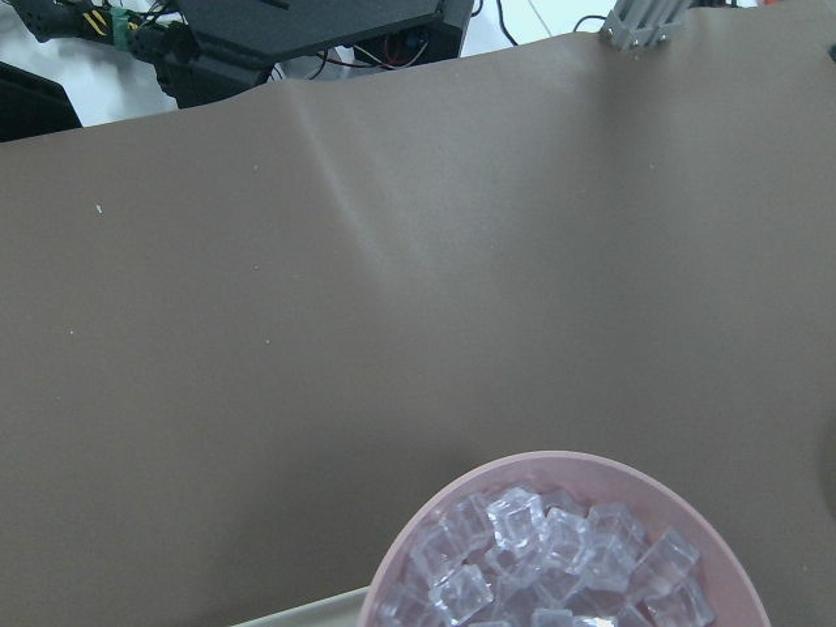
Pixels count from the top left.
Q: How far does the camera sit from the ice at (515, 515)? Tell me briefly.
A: Maybe 0.316 metres.
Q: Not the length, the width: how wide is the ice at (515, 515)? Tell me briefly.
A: Approximately 0.027 metres.
